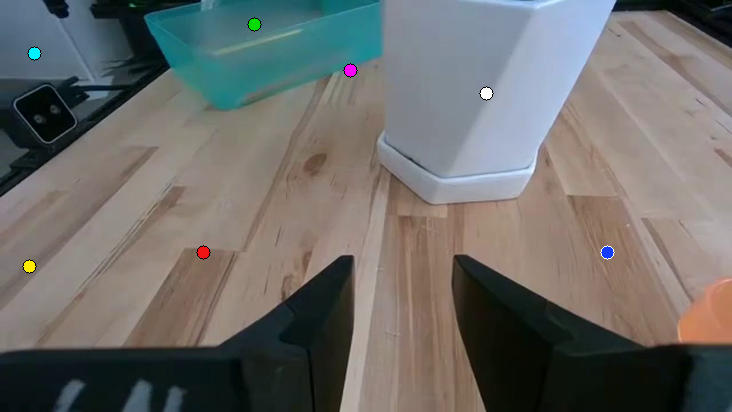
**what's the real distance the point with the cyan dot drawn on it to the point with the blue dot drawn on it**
366.1 centimetres

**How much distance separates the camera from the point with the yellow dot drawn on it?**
24.5 centimetres

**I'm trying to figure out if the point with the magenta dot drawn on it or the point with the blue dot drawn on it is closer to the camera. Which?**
The point with the blue dot drawn on it

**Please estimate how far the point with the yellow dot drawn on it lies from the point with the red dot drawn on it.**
11.6 centimetres

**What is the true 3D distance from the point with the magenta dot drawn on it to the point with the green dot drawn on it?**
19.7 centimetres

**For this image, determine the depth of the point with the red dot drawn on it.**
24.9 centimetres

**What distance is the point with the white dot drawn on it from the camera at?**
20.6 centimetres

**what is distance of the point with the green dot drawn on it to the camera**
54.7 centimetres

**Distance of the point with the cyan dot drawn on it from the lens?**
260.8 centimetres

